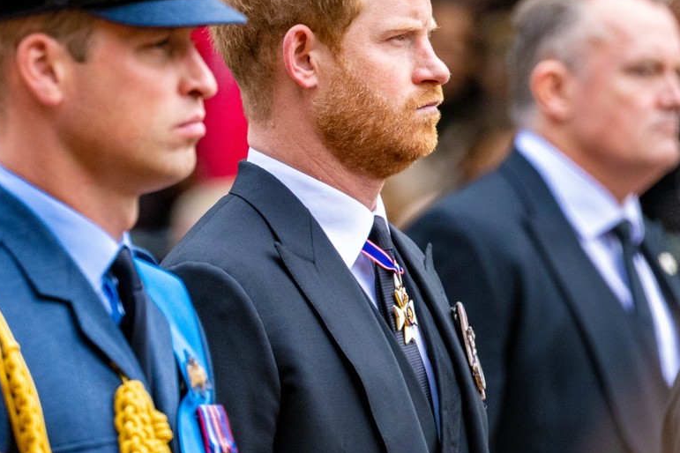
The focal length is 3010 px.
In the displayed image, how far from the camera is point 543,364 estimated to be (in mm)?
8742

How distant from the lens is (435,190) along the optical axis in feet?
47.4

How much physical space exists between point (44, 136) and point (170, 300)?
59cm

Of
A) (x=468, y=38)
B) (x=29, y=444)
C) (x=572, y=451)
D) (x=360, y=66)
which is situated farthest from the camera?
(x=468, y=38)

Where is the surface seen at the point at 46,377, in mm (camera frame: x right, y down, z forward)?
(-507, 261, 5187)

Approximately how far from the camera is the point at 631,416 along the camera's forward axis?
8.74m

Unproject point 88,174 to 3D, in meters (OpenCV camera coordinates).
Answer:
(-0.46, -0.10, 5.53)

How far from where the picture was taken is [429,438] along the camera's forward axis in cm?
626

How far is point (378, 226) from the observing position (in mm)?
6644

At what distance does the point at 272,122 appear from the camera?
6.58 m

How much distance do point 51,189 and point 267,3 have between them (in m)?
1.15

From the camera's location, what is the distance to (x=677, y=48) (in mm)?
10227

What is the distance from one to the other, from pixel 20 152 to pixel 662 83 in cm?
482

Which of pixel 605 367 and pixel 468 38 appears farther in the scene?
pixel 468 38

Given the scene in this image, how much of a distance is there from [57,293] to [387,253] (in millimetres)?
1413

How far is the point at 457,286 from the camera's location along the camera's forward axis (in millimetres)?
8916

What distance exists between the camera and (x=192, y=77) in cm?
564

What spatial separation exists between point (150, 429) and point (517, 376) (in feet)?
11.6

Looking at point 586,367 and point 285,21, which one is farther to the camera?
point 586,367

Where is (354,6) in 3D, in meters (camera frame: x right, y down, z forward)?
(0.03, -0.47, 6.36)

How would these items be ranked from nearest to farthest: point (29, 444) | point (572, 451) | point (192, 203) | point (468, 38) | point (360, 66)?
point (29, 444)
point (360, 66)
point (572, 451)
point (192, 203)
point (468, 38)

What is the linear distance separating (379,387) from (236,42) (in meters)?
1.07

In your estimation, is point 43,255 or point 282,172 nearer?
point 43,255
